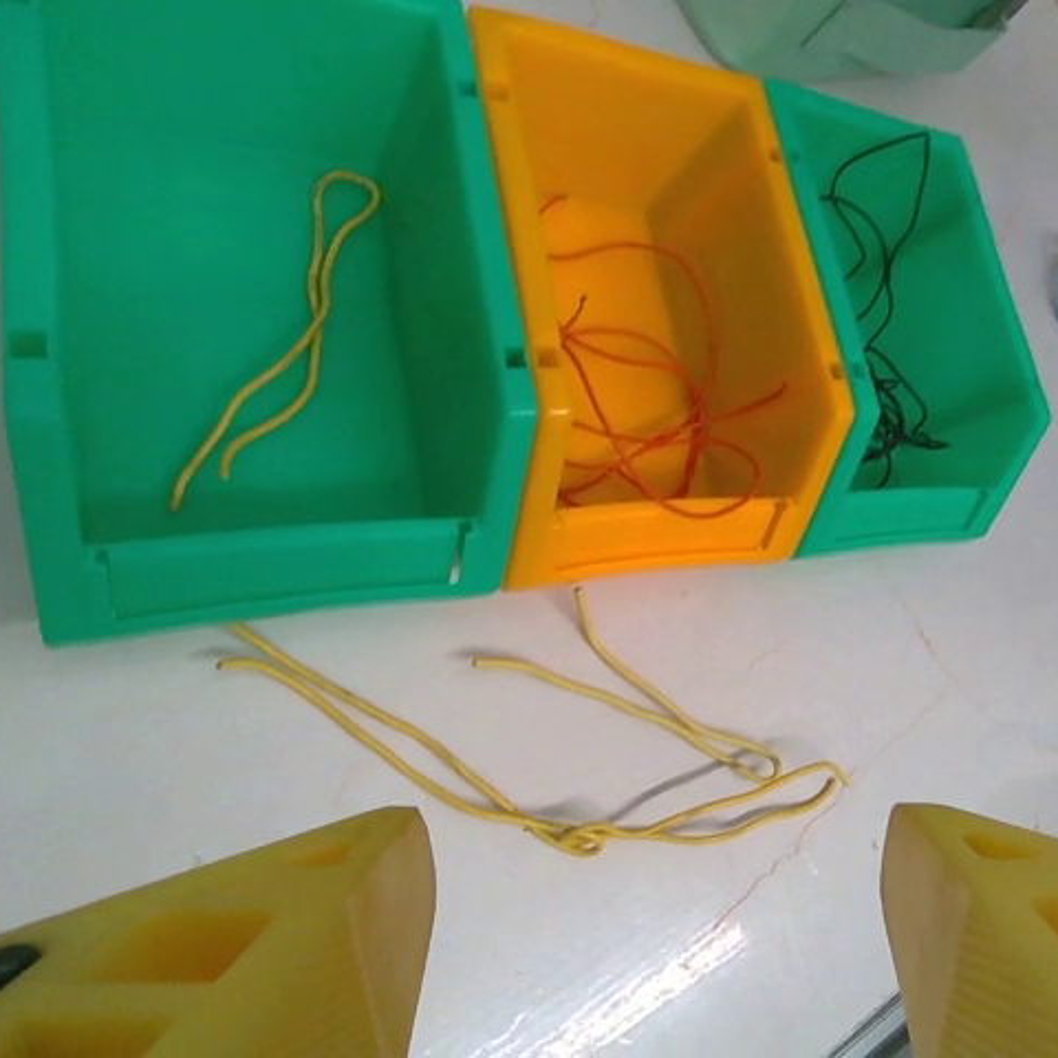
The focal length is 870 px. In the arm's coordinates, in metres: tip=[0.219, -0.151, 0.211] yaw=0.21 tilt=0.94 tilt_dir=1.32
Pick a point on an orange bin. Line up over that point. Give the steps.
Orange bin: at (682, 347)
Going straight down, the gripper lands at: (308, 855)
Gap right in the image ≈ 0.124 m
Gap up in the image ≈ 0.202 m
Image right, in the arm's axes = (cos(yaw), sin(yaw)) = (cos(0.21), sin(0.21)) = (0.978, 0.208)
Image up, in the arm's axes = (-sin(yaw), cos(yaw)) = (-0.208, 0.978)
Move = gap right × image right + gap up × image up = 0.124 × (0.978, 0.208) + 0.202 × (-0.208, 0.978) = (0.079, 0.223) m
Target = tip + move = (0.219, -0.151) + (0.079, 0.223) = (0.298, 0.072) m
Distance to move = √(0.079² + 0.223²) = 0.237 m
Already lined up (within 0.02 m)? 0.237 ≥ 0.02, so no
